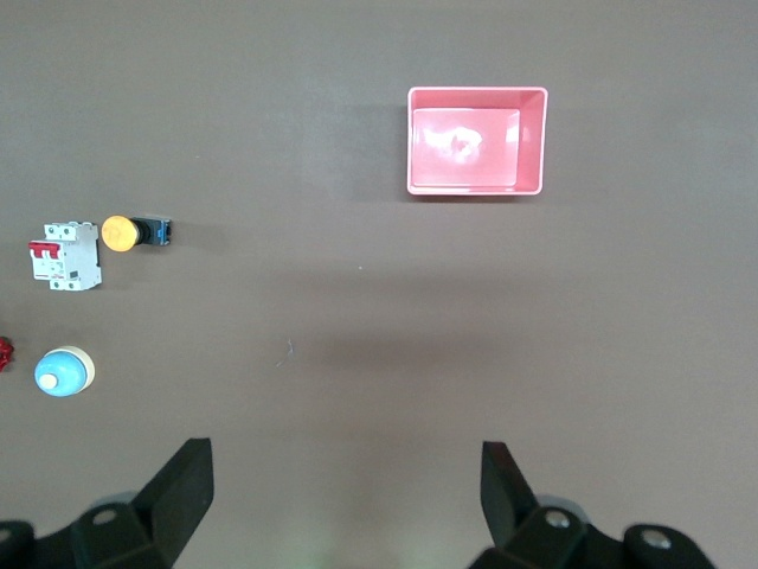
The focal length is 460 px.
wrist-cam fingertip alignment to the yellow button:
left: 0.27 meters, up: 0.08 meters
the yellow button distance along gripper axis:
0.34 meters
